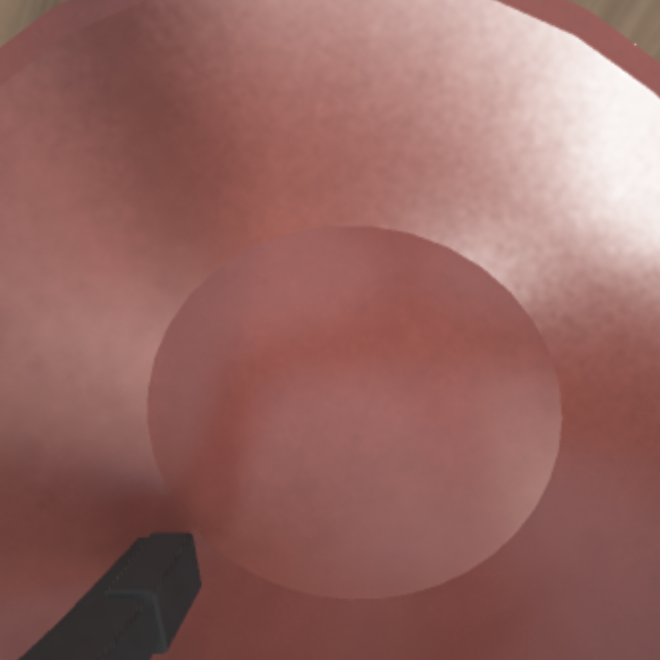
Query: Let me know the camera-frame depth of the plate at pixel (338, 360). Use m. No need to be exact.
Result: 0.09 metres
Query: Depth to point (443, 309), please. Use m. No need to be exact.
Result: 0.09 metres
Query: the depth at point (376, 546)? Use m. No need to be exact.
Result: 0.10 metres
